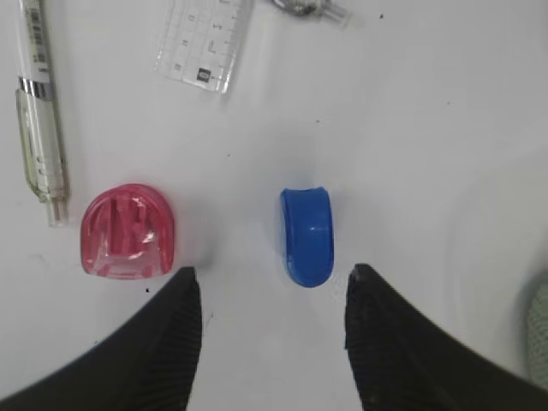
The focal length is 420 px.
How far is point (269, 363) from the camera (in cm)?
20.4
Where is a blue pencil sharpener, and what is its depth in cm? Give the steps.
Location: (307, 235)
Endpoints: (304, 189), (311, 287)
Apparent size = √((311 − 304)² + (287 − 189)²) = 98 px
True size ≈ 4.0 cm
Distance = focal length × true size ÷ apparent size = 420 × 4.0 ÷ 98 = 17.1 cm
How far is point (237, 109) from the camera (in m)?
0.190
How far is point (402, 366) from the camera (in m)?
0.075
